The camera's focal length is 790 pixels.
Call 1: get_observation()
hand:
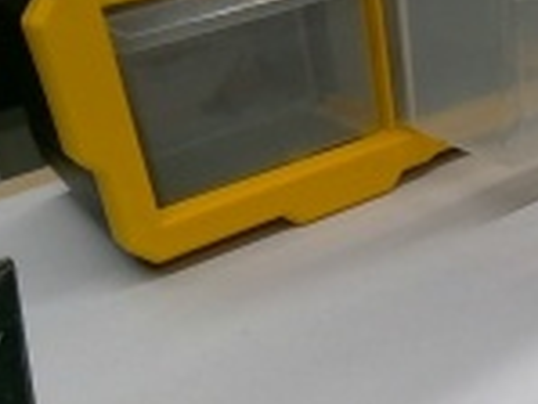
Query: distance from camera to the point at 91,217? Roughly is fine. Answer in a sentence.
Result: Along the camera's viewing axis, the point at 91,217 is 0.40m out.
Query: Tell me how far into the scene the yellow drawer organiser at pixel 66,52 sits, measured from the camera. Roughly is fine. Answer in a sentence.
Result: The yellow drawer organiser at pixel 66,52 is at a depth of 0.29m.
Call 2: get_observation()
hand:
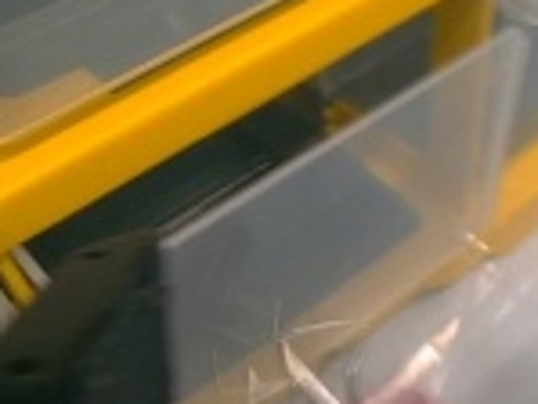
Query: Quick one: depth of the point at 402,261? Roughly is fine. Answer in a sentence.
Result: Relative to the camera, the point at 402,261 sits at a depth of 0.21m.
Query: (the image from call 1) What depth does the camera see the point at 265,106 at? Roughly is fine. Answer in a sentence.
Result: From the lens, the point at 265,106 is about 0.34m away.
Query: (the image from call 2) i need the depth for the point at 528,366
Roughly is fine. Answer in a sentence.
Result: The point at 528,366 sits 0.22m from the camera.
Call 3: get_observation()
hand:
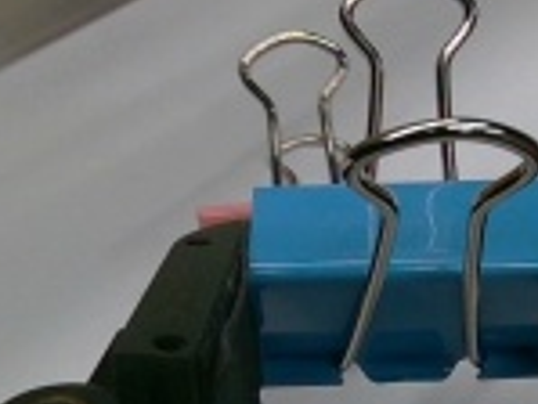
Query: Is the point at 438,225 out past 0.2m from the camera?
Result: no
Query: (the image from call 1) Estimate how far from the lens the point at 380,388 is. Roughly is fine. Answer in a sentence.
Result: The camera is separated from the point at 380,388 by 0.23m.
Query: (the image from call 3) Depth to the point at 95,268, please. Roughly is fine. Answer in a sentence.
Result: The scene depth at the point at 95,268 is 0.16m.
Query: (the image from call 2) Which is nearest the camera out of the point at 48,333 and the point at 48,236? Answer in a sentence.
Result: Of the point at 48,333 and the point at 48,236, the camera is closer to the point at 48,333.
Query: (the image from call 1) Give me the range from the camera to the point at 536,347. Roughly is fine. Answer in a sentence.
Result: In camera coordinates, the point at 536,347 has a depth of 0.24m.
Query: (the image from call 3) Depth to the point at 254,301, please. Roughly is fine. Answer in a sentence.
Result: From where the picture was taken, the point at 254,301 is about 0.09m away.
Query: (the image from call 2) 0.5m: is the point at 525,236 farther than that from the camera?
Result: no
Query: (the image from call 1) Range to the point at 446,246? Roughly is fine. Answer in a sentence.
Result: The camera sees the point at 446,246 at a depth of 0.31m.
